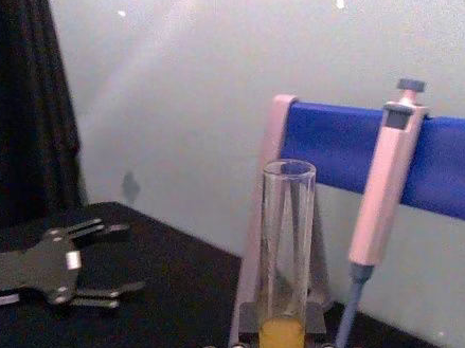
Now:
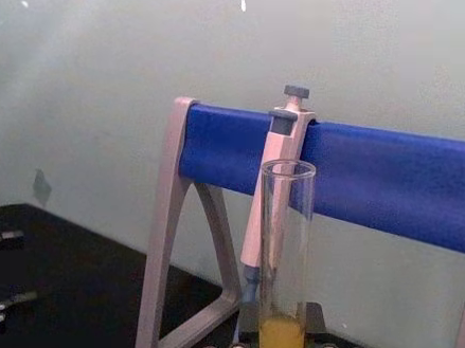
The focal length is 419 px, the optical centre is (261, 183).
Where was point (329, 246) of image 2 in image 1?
[427, 249]
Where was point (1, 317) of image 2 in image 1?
[115, 304]
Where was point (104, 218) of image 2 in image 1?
[189, 216]
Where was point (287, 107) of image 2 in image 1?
[401, 101]
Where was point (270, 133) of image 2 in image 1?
[384, 128]
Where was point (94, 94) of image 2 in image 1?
[184, 96]
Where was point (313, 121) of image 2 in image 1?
[426, 115]
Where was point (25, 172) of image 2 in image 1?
[116, 172]
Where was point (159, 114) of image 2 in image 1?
[248, 114]
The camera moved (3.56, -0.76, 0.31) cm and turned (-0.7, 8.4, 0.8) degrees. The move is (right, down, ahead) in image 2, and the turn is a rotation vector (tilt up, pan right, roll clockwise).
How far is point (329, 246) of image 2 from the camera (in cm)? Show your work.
In image 1: (427, 249)
Lens distortion: small
Without the rotation = (427, 249) rotated by (0.7, -8.4, -0.8) degrees = (360, 239)
Parallax in x = 360 − 329 = 31 px
Pixels from centre = 360 − 261 = 99 px
Depth = (focal length × move right − pixels from centre × move ahead) / parallax = (419 × 3.56 − 99 × 0.31) / 31 = (1491.64 − 30.69) / 31 = 1460.95 / 31 = 47.1 cm
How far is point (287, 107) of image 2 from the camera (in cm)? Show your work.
In image 1: (401, 101)
Lens distortion: small
Without the rotation = (401, 101) rotated by (0.7, -8.4, -0.8) degrees = (335, 97)
Parallax in x = 335 − 287 = 48 px
Pixels from centre = 335 − 261 = 74 px
Depth = (focal length × move right − pixels from centre × move ahead) / parallax = (419 × 3.56 − 74 × 0.31) / 48 = (1491.64 − 22.94) / 48 = 1468.7 / 48 = 30.6 cm
